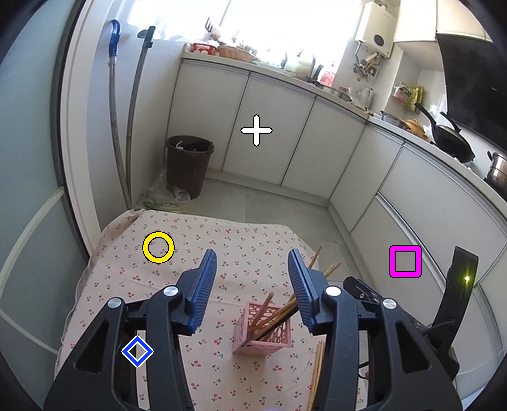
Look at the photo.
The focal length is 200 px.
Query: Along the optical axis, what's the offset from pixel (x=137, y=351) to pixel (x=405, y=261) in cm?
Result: 41.9
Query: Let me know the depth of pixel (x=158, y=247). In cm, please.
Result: 43.7
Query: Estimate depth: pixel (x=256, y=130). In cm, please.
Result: 110.0
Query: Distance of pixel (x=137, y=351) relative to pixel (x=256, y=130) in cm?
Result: 114.5
